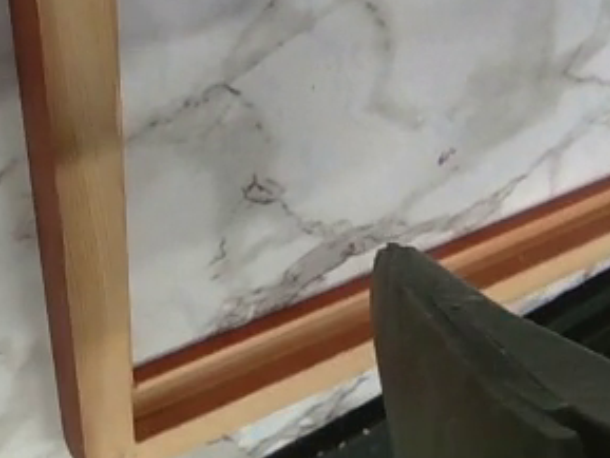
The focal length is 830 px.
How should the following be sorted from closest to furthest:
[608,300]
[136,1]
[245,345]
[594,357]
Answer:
[594,357]
[136,1]
[245,345]
[608,300]

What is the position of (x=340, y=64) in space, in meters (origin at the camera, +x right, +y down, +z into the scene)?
(0.009, -0.043, 0.213)

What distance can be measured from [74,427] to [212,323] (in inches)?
1.97

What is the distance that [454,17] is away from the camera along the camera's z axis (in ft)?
0.750

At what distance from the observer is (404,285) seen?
0.126m

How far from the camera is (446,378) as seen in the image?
10.7 centimetres

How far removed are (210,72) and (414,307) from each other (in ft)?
0.301

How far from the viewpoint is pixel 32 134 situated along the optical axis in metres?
0.164

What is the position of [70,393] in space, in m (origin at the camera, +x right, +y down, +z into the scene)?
(-0.059, 0.042, 0.208)

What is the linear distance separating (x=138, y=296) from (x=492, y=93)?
124 millimetres

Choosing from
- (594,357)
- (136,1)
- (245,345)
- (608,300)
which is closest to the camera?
(594,357)

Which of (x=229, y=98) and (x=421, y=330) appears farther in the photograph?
(x=229, y=98)

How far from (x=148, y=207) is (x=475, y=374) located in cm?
12.4

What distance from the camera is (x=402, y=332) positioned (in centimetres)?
12.9

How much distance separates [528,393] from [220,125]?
0.130m

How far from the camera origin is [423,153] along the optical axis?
256 millimetres

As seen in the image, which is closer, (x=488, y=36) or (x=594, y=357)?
(x=594, y=357)

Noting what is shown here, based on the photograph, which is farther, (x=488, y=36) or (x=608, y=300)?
(x=608, y=300)

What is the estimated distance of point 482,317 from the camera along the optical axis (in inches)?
4.27

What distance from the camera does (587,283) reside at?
38.8 centimetres

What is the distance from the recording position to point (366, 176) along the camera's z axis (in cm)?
24.6

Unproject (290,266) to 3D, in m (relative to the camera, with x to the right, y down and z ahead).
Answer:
(-0.005, 0.011, 0.250)

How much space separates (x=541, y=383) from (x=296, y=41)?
130mm
